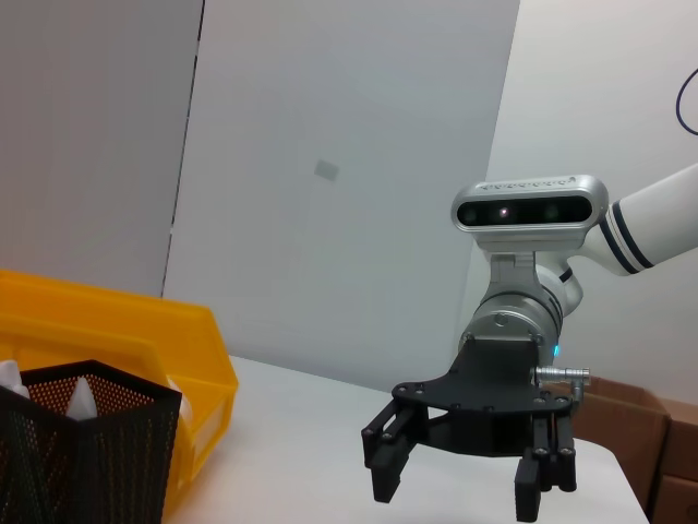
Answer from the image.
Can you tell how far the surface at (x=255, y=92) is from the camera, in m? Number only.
0.869
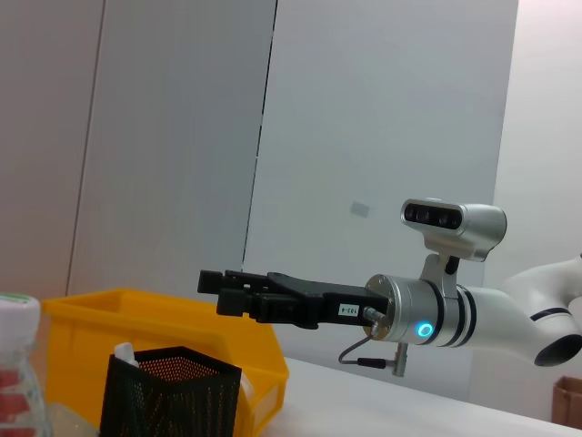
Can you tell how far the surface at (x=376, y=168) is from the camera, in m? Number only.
0.913
